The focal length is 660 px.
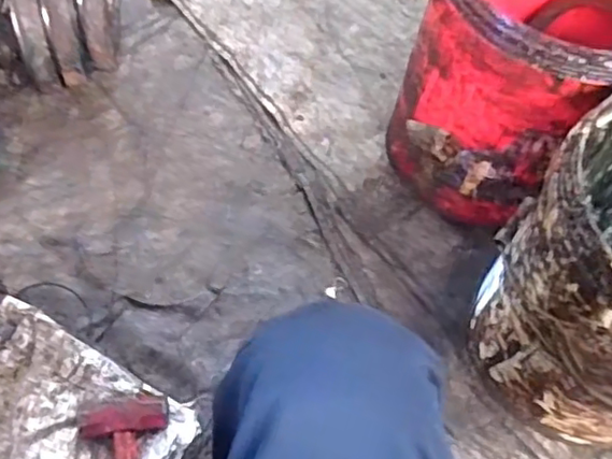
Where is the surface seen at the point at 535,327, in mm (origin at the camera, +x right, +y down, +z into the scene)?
(231, 102, 712)

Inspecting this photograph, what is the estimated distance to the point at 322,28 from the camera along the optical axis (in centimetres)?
110.5

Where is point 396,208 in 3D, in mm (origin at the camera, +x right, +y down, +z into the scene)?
(123, -28, 969)

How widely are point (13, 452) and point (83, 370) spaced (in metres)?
0.123

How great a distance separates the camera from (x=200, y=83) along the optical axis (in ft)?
3.370

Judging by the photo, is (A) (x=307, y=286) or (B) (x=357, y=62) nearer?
(A) (x=307, y=286)

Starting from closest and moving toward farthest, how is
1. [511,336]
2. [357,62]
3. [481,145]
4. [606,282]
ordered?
[606,282], [511,336], [481,145], [357,62]

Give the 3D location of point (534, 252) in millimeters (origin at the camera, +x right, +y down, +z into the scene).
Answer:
(223, 25, 700)

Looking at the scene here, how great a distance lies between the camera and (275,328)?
1.186 ft

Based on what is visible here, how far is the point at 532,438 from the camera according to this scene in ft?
2.709

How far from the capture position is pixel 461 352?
87.3 centimetres

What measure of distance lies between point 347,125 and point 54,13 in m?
0.446

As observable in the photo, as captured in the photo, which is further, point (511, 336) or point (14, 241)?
point (14, 241)

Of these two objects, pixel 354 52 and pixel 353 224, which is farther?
pixel 354 52

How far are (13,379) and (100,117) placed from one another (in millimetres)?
415

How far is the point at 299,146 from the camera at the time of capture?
3.269 feet

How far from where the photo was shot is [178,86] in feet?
3.365

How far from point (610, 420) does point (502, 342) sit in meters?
0.130

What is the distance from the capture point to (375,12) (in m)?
1.131

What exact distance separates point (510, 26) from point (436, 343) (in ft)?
1.255

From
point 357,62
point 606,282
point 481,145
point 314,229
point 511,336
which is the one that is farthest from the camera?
point 357,62

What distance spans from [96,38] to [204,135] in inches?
8.00

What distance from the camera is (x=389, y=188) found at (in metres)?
0.978
